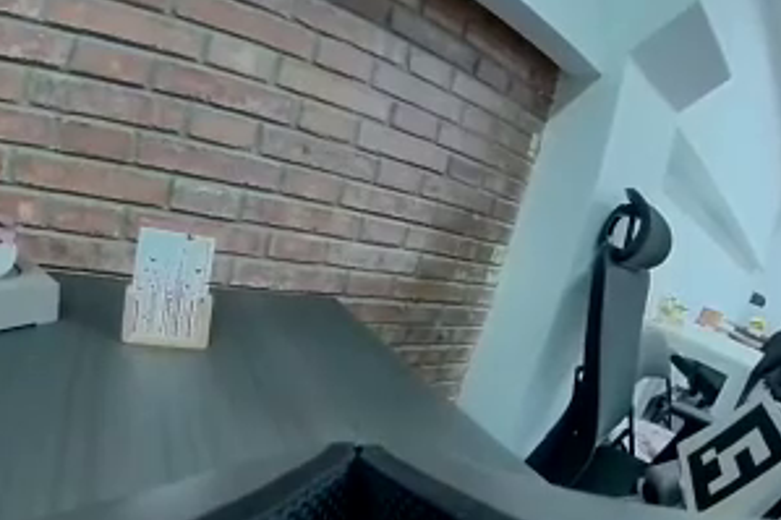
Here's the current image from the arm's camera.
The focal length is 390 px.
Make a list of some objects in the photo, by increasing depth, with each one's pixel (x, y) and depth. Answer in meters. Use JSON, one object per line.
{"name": "white card", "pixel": [171, 270], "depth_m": 0.442}
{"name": "black office chair", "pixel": [578, 450], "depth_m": 0.789}

